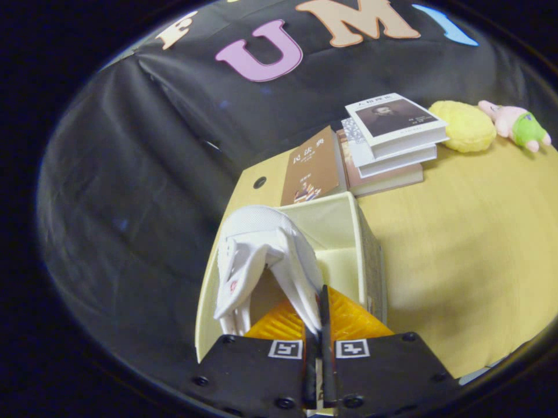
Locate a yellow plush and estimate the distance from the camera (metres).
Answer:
(465, 125), 0.207 metres

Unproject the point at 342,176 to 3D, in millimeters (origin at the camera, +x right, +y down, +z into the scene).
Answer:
(126, -79, 370)

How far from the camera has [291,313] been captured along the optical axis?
102mm

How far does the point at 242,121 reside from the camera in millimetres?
808

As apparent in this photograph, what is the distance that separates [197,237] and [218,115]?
0.64m

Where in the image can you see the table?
(484,244)

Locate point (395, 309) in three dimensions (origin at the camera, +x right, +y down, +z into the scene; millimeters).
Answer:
(163, 173, 206)

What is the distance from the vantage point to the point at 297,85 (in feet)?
2.05

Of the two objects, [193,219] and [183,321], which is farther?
[193,219]

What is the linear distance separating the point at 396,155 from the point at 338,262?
0.26m

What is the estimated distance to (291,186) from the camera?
1.609 feet

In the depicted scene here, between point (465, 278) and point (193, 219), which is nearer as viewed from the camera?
point (465, 278)

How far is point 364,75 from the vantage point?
1.632 feet

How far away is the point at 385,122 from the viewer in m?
0.32

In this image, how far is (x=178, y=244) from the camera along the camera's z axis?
0.67 m

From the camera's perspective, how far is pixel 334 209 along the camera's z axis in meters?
0.22

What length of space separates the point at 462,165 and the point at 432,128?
13.9 centimetres

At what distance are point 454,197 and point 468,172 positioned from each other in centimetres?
9.6

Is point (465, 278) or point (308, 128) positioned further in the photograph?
point (308, 128)
